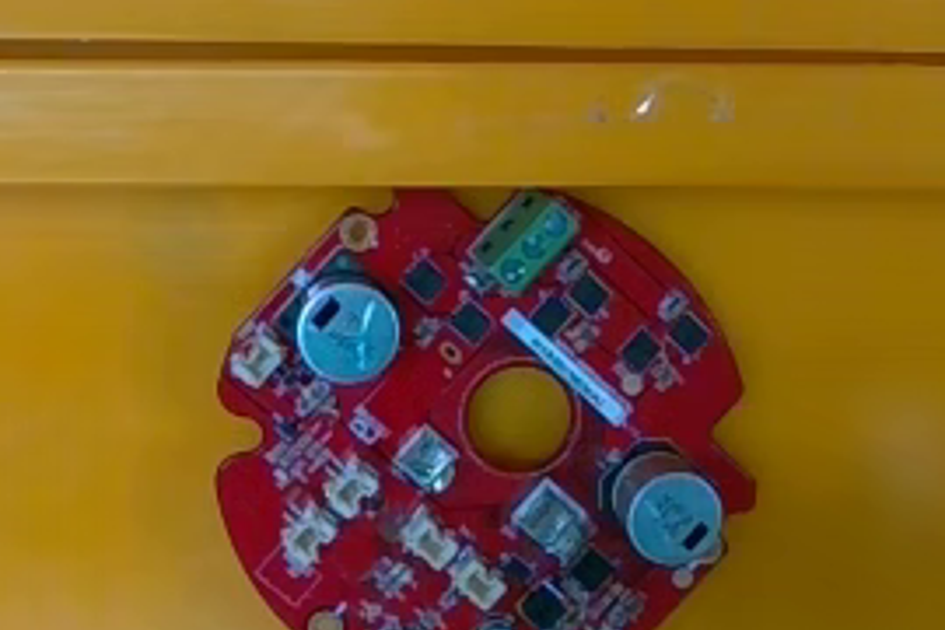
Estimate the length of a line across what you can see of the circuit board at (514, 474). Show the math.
True size ≈ 9.2 cm
Endpoints: (286, 278), (673, 612)
Size in pixels = sqrt((673 - 286)^2 + (612 - 278)^2) = 511 px
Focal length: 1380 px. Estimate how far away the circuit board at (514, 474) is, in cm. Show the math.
Distance from the camera = focal length * true size / size in pixels = 1380 * 9.2 / 511 = 24.8 cm
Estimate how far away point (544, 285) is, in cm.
23.5
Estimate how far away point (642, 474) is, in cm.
23.4
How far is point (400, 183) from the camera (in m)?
0.170
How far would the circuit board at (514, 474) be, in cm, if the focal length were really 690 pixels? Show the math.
Distance from the camera = focal length * true size / size in pixels = 690 * 9.2 / 511 = 12.4 cm
